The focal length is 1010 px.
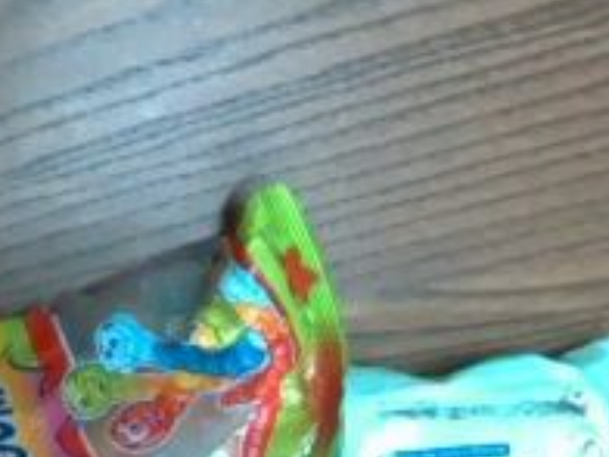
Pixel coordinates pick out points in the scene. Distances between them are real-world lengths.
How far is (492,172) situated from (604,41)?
62 mm

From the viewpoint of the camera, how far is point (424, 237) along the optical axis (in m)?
0.36

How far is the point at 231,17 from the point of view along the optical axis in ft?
1.09

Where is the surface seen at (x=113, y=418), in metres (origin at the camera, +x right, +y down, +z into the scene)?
(-0.055, 0.054, 0.283)

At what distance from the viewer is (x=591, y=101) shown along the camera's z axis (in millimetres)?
374

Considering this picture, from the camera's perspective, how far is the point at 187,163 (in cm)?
33.2

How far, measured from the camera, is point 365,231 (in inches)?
13.87

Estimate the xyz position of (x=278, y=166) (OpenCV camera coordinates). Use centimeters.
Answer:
(-1.0, -2.0, 34.1)

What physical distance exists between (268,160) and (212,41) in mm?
43

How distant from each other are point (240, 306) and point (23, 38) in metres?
0.11

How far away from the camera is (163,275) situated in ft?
1.09

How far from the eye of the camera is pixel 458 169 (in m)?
0.36

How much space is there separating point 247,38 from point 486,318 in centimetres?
13.0

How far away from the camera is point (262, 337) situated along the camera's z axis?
0.31 metres

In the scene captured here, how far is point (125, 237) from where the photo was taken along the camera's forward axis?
1.074 ft

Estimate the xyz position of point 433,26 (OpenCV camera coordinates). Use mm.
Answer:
(42, -68, 354)
